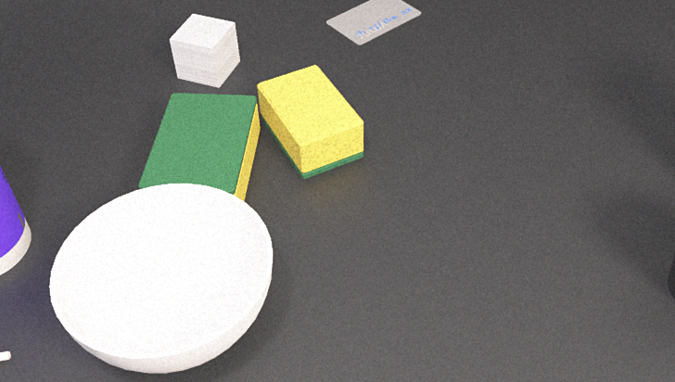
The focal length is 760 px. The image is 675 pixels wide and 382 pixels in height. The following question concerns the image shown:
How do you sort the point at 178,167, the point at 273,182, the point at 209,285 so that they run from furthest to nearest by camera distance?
the point at 273,182 → the point at 178,167 → the point at 209,285

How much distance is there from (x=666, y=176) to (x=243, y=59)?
393 mm

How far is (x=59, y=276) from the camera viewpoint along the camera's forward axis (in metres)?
0.482

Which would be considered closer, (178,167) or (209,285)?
(209,285)

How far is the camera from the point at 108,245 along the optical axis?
52.6cm

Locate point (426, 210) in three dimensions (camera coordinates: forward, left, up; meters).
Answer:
(0.588, -0.070, -0.016)

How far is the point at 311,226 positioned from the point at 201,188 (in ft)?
0.315

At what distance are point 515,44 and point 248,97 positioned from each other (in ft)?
0.918

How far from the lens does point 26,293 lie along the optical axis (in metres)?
0.542

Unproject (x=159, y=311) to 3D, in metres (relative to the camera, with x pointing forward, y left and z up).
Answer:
(0.523, 0.123, -0.084)

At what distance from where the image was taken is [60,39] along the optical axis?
75.9 cm

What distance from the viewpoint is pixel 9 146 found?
65.0cm

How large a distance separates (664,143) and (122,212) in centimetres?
44.2

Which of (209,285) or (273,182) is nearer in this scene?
(209,285)

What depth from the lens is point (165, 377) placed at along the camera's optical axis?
0.492 meters

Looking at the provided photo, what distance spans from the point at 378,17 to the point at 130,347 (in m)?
0.431

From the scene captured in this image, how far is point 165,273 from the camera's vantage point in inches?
21.41

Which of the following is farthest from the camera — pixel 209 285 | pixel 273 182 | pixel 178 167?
pixel 273 182

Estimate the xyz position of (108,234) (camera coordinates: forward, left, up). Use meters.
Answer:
(0.524, 0.159, -0.030)

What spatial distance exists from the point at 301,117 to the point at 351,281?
0.478 ft

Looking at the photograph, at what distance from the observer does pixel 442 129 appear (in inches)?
25.72

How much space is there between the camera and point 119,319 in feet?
1.692
